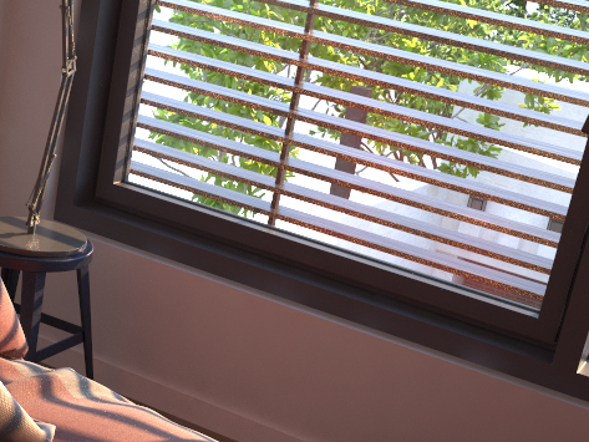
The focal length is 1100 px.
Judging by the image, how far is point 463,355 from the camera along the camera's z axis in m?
2.72

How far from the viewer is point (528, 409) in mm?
2617

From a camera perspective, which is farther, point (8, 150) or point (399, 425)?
point (8, 150)

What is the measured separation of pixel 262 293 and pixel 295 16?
730mm

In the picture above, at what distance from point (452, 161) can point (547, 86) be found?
295 mm

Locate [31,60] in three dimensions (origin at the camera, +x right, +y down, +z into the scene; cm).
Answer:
(-73, -45, 309)

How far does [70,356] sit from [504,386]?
1274mm

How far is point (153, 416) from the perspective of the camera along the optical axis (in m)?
1.93

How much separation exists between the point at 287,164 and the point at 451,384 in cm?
75

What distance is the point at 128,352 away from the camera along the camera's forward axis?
3094mm

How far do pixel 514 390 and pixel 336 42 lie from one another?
991mm

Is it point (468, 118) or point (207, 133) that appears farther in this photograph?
point (207, 133)

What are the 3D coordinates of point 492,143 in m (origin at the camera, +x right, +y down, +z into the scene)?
(0.49, -0.19, 2.74)

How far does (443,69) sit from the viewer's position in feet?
9.08

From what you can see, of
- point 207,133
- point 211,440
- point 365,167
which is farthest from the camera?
point 207,133

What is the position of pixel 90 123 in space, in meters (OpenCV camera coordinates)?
(-0.58, -0.27, 3.13)

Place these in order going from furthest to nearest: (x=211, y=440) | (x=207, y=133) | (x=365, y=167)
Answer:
(x=207, y=133) > (x=365, y=167) > (x=211, y=440)

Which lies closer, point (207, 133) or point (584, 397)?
point (584, 397)

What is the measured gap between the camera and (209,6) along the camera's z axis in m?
3.02

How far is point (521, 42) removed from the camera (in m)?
2.68

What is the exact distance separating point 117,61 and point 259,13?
0.45 metres

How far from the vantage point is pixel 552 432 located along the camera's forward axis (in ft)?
8.53

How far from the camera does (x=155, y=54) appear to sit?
3117 mm
